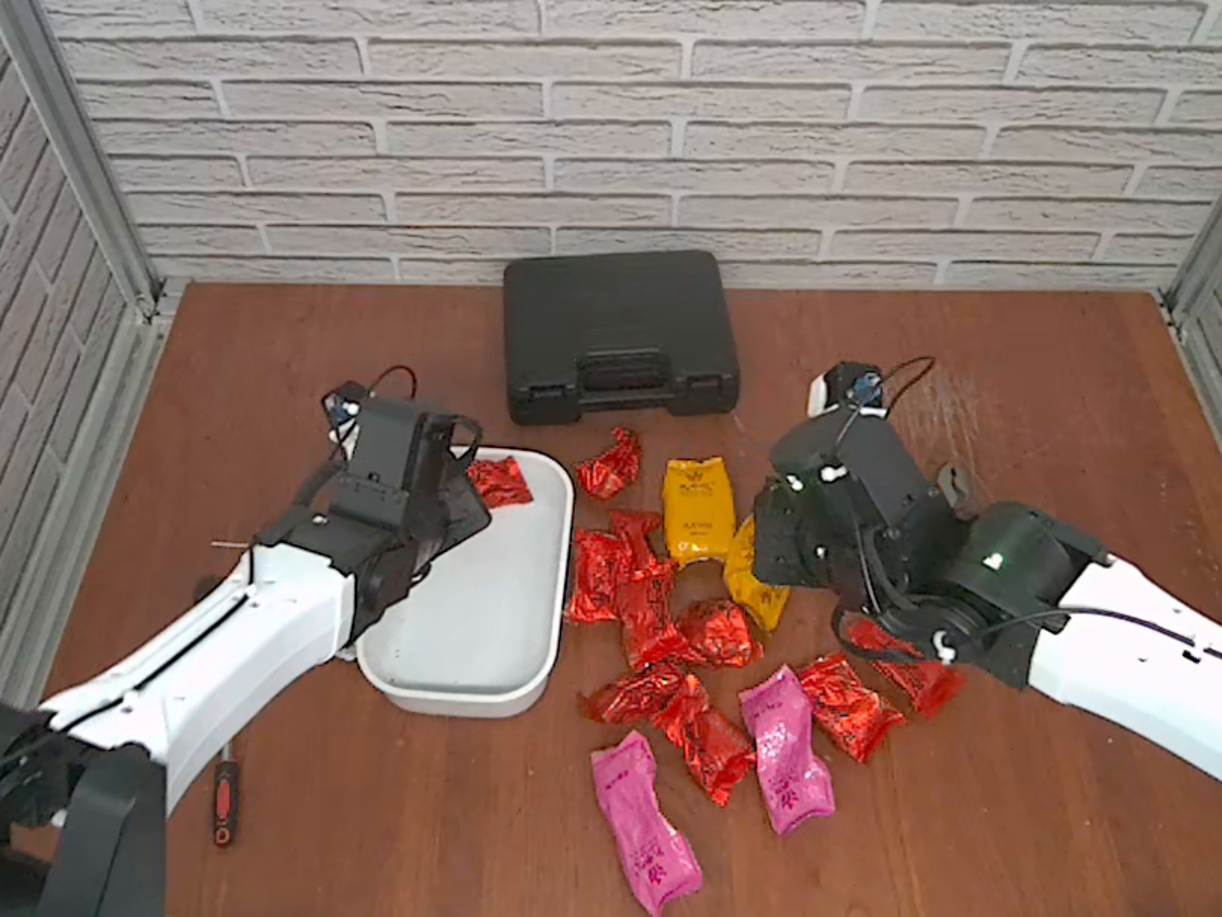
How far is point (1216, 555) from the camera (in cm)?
102.6
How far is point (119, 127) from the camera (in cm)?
110.7
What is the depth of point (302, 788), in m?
0.89
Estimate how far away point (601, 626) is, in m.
0.96
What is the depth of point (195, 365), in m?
1.17
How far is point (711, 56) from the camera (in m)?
1.04
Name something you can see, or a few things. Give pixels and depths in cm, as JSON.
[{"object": "orange tea bag", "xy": [691, 490], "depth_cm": 102.6}, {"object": "black plastic tool case", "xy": [584, 331], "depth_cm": 117.7}]
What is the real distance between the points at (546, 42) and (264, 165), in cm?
33.3
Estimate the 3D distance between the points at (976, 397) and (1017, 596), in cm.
65.2
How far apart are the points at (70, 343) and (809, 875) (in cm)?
87.4
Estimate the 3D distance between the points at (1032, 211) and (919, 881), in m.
0.71
